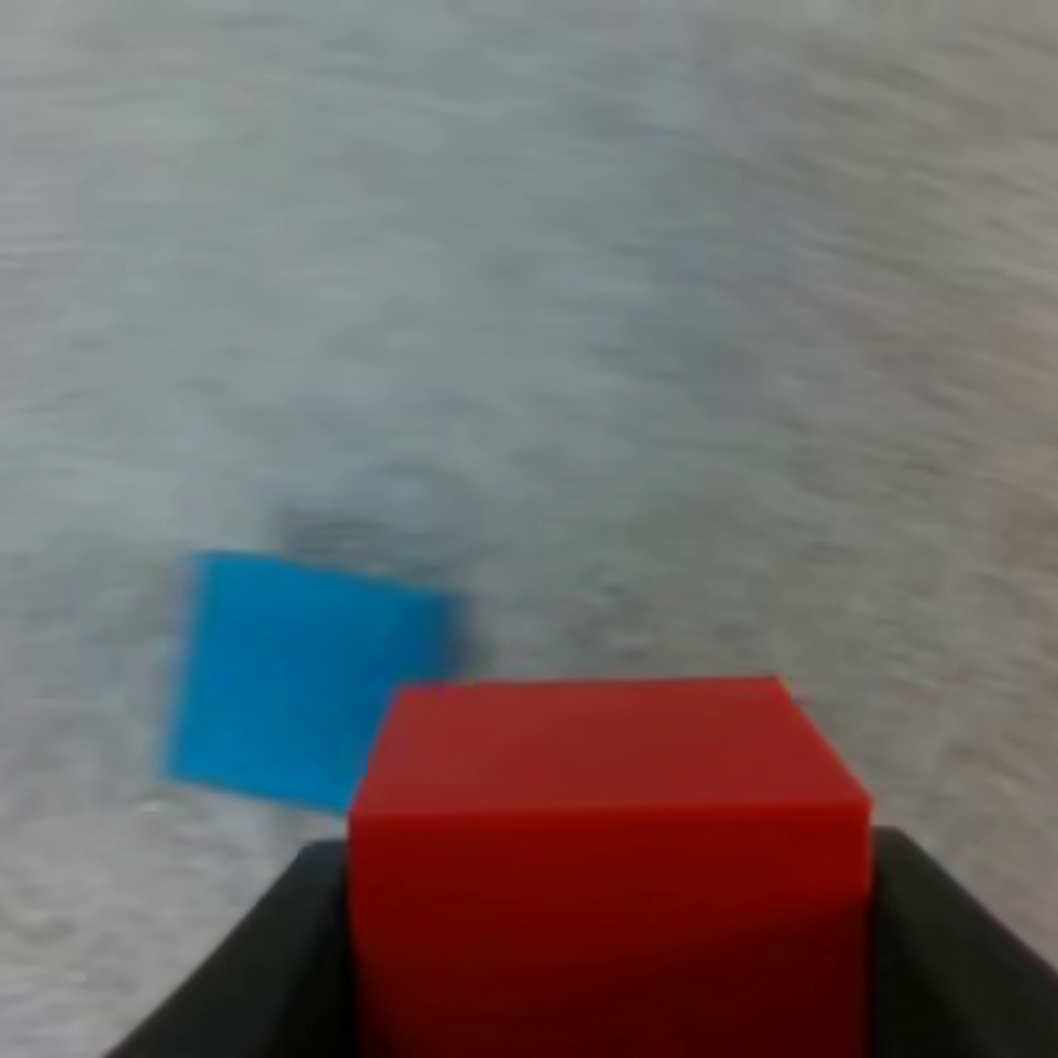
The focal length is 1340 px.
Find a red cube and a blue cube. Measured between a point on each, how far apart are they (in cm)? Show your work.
Red cube: at (609, 847), depth ≈ 9.7 cm
Blue cube: at (300, 677), depth ≈ 23.5 cm
Offset across the image ≈ 4.5 cm
Depth offset = 23.5 - 9.7 = 13.8 cm
Distance = √(offset across the image² + depth offset²) = √(4.5² + 13.8²) = 14.5 cm
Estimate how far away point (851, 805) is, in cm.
9.7
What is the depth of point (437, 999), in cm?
9.9
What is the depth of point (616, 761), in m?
0.107
